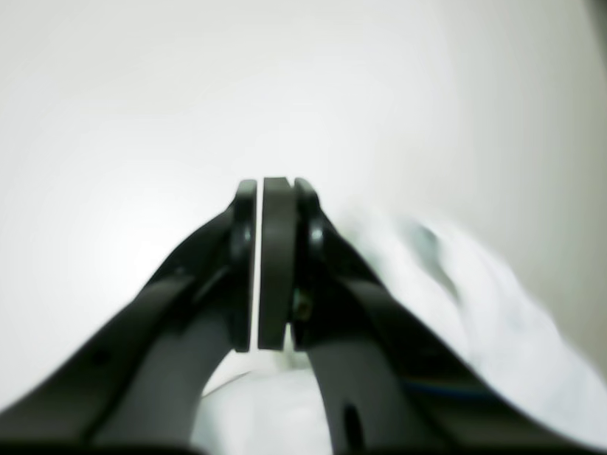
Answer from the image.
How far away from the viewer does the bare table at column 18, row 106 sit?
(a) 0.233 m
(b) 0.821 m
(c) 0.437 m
(a) 0.233 m
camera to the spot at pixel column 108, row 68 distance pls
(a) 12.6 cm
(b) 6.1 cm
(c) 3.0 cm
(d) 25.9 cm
(d) 25.9 cm
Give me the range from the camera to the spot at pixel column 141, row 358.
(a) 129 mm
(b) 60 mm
(b) 60 mm
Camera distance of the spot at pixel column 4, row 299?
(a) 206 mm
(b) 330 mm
(a) 206 mm
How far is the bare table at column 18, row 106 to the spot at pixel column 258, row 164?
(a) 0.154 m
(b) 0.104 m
(a) 0.154 m
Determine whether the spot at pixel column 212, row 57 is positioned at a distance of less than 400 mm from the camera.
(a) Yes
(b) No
(a) Yes
